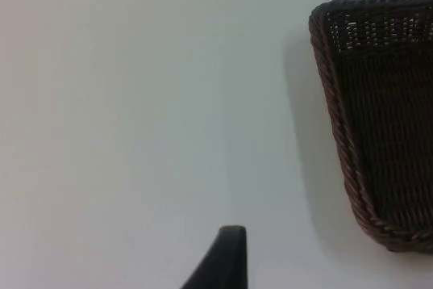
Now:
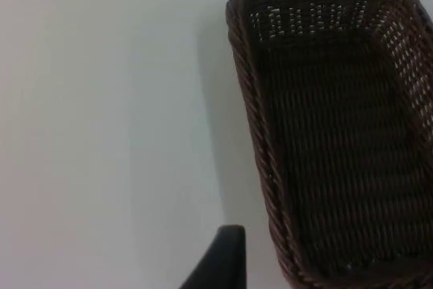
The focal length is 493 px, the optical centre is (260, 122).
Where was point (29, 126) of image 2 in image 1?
[146, 114]
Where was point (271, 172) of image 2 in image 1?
[346, 141]
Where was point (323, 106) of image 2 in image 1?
[397, 103]
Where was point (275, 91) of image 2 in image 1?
[352, 91]
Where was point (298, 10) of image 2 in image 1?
[373, 24]
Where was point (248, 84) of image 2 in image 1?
[327, 75]
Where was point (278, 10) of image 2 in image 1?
[355, 23]
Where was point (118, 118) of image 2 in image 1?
[216, 110]
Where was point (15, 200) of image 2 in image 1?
[133, 167]
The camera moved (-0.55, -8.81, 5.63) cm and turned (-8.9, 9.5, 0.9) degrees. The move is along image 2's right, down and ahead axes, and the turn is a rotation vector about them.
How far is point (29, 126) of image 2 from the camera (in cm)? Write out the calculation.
Match in image 1: (146, 114)
Lens distortion: small
Without the rotation = (146, 114) rotated by (8.9, -9.5, -0.9) degrees = (52, 36)
Parallax in y = 36 − 126 = -90 px
Pixels from centre = 36 − 122 = -86 px
Depth = (focal length × move down − pixels from centre × move ahead) ÷ parallax = (493 × (-8.81) − (-86) × 5.63) ÷ (-90) = (-4343.33 − (-484.18)) ÷ (-90) = -3859.15 ÷ (-90) = 42.9 cm
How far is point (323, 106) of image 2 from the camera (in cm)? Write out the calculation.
Match in image 1: (397, 103)
Lens distortion: small
Without the rotation = (397, 103) rotated by (8.9, -9.5, -0.9) degrees = (313, 25)
Parallax in y = 25 − 106 = -81 px
Pixels from centre = 25 − 122 = -97 px
Depth = (focal length × move down − pixels from centre × move ahead) ÷ parallax = (493 × (-8.81) − (-97) × 5.63) ÷ (-81) = (-4343.33 − (-546.11)) ÷ (-81) = -3797.22 ÷ (-81) = 46.9 cm
